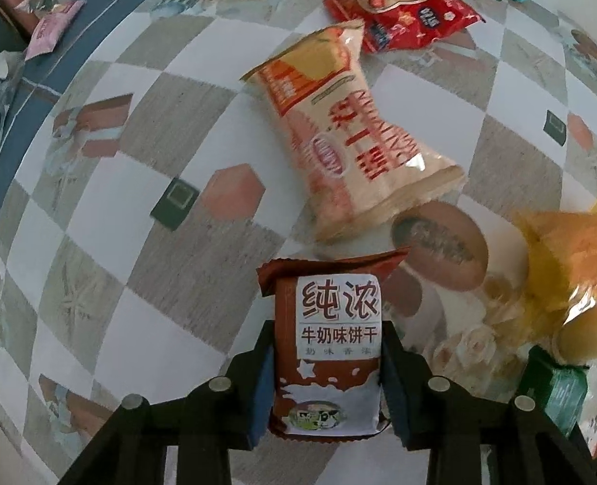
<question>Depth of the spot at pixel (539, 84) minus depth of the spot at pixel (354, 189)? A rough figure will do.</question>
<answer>3 cm.</answer>
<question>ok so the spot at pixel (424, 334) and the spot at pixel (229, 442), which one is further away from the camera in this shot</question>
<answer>The spot at pixel (424, 334).</answer>
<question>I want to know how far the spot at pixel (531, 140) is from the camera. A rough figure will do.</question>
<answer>13 cm.</answer>
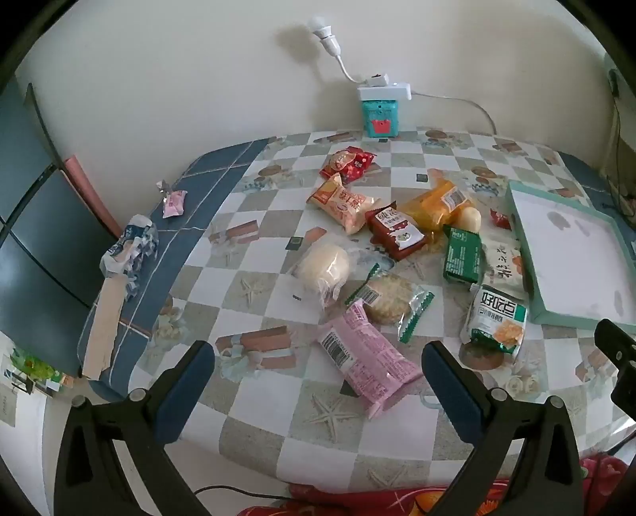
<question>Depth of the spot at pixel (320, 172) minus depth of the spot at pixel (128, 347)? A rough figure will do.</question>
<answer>14 cm.</answer>
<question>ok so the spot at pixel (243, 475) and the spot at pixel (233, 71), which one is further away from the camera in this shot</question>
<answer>The spot at pixel (233, 71).</answer>
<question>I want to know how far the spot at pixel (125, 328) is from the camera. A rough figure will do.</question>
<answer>31 cm.</answer>
